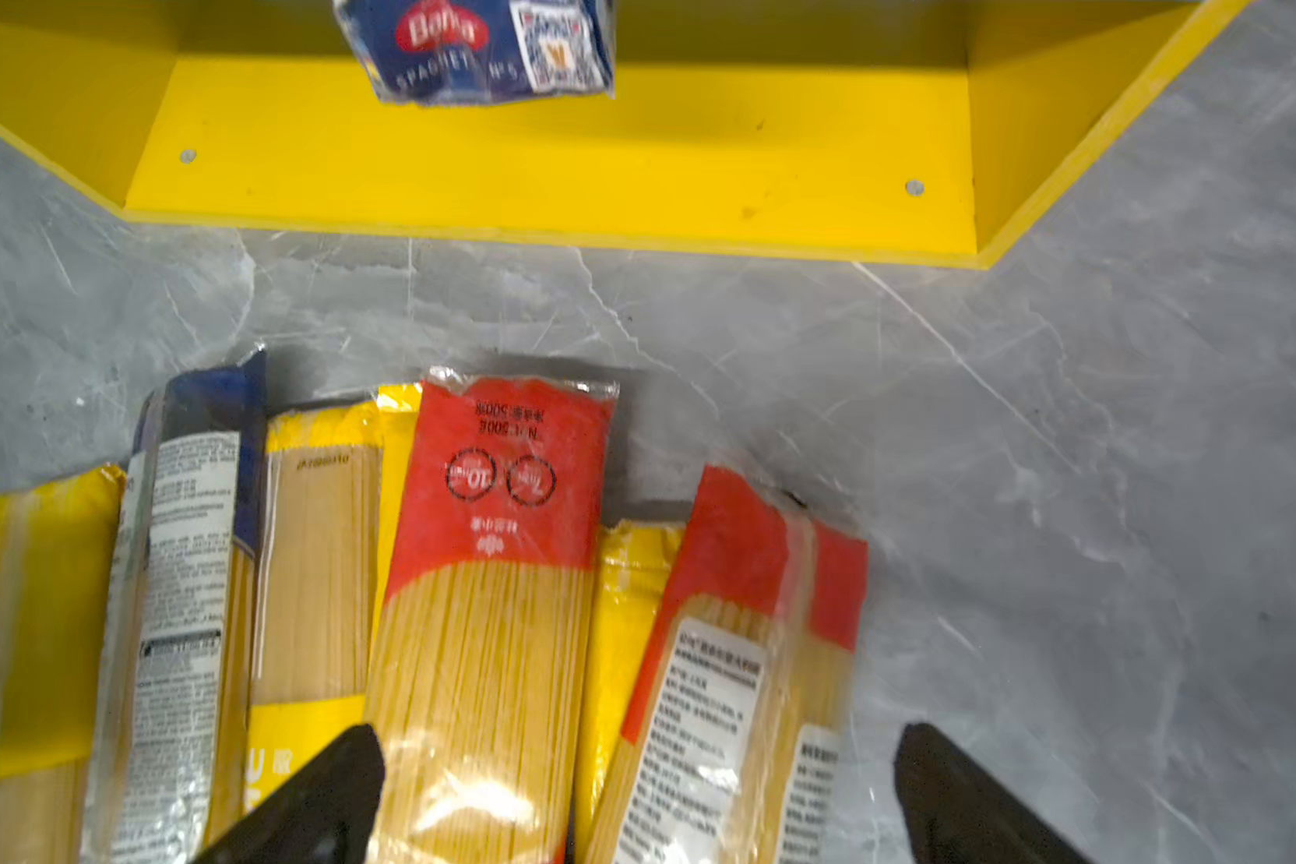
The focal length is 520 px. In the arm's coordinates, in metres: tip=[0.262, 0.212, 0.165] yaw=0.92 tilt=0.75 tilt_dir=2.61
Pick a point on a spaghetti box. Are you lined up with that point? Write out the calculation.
Spaghetti box: at (438, 50)
Where the gripper would land if lowered straight down: (659, 675)
Gap right in the image ≈ -0.046 m
Gap up in the image ≈ 0.146 m
Image right, in the arm's axes = (cos(yaw), sin(yaw)) = (cos(0.92), sin(0.92)) = (0.606, 0.796)
Image up, in the arm's axes = (-sin(yaw), cos(yaw)) = (-0.796, 0.606)
Move = gap right × image right + gap up × image up = -0.046 × (0.606, 0.796) + 0.146 × (-0.796, 0.606) = (-0.144, 0.052) m
Target = tip + move = (0.262, 0.212) + (-0.144, 0.052) = (0.118, 0.264) m
Distance to move = √((-0.144)² + 0.052²) = 0.153 m
Lined up (within 0.02 m)? 0.153 ≥ 0.02, so no
